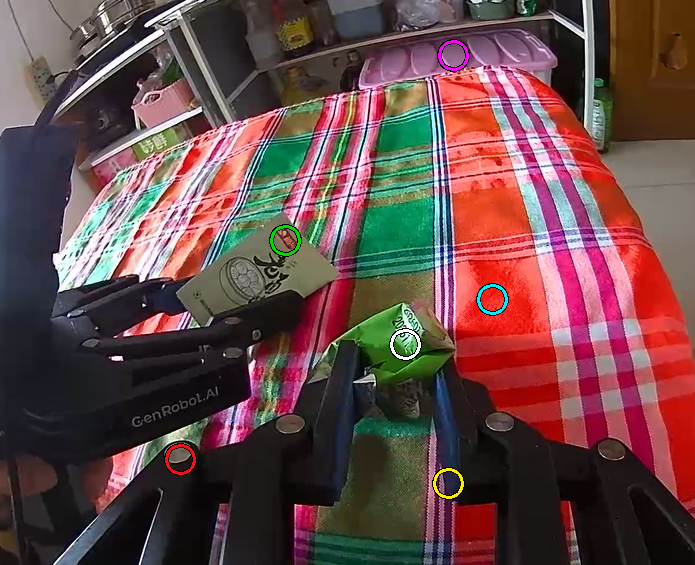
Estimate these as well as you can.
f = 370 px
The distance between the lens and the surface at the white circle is 4.3 in.
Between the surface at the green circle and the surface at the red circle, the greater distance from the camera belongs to the surface at the green circle.
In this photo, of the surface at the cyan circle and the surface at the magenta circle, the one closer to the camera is the surface at the cyan circle.
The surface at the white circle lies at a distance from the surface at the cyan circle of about 2.6 in.
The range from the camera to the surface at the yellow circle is 2.9 in.
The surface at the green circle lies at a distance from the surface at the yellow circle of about 5.9 in.
